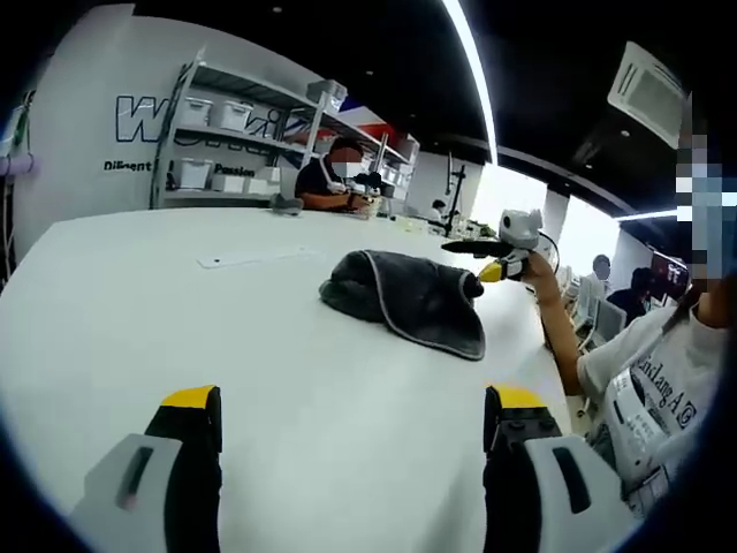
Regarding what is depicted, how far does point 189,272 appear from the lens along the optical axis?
1.003 feet

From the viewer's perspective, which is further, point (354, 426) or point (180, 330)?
point (180, 330)

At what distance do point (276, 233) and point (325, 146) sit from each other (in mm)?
2748

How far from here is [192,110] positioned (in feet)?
3.977

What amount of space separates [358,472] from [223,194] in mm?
2177

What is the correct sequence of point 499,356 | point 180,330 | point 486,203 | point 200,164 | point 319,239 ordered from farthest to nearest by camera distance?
point 486,203
point 200,164
point 319,239
point 499,356
point 180,330

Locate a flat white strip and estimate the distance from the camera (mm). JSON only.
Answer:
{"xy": [248, 256], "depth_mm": 428}

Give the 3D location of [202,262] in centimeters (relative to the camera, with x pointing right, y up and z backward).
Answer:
(-27.0, 2.8, -34.7)

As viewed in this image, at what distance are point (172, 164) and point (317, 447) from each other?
267.9 cm

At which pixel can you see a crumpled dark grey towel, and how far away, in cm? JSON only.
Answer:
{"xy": [403, 300], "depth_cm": 31.5}

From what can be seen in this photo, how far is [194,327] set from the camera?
0.204 meters

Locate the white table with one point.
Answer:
(138,312)

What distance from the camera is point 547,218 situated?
14.558 ft

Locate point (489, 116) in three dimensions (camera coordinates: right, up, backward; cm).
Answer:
(180.9, 227.6, -250.1)

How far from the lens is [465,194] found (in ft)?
17.907

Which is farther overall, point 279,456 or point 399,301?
point 399,301

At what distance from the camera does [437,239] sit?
1.534 meters

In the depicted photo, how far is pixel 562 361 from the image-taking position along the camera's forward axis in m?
0.318

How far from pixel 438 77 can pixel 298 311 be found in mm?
3610

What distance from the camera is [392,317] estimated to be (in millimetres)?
309
